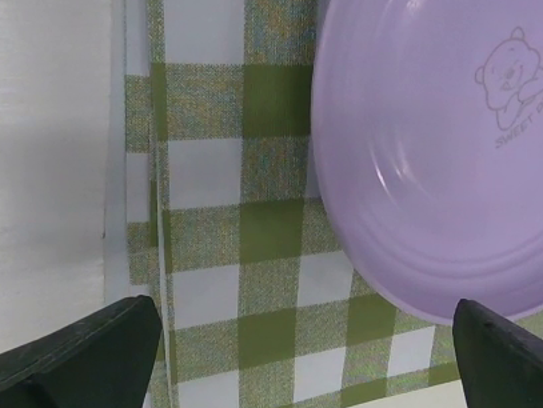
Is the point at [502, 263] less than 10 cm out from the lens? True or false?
false
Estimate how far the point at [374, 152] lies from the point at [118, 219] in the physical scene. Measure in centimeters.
9.4 cm
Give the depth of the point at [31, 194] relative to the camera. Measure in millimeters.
168 mm
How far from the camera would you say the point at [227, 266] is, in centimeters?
19.7 cm
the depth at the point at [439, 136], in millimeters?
205 mm
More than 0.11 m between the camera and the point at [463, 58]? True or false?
true
